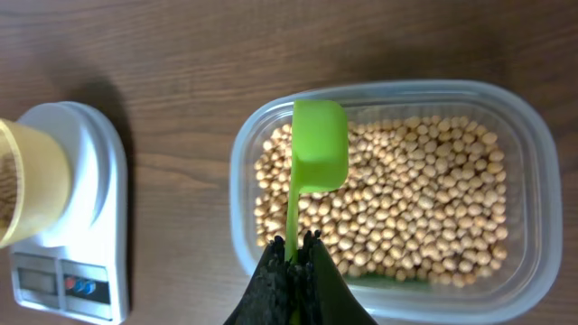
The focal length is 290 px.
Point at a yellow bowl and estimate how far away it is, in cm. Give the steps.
Position in the image: (42, 167)
Endpoints: (35, 130), (35, 233)
Size in pixels = 233 - 130 = 103 px
True size ≈ 9.1 cm
Depth = focal length × true size / size in pixels = 290 × 9.1 / 103 = 25.6 cm
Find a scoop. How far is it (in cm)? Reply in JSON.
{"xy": [320, 166], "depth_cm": 11.3}
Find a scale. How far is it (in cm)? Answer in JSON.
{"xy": [69, 261], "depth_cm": 29.4}
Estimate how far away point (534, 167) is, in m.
0.130
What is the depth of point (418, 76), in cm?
21.2
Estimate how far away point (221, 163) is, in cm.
26.3
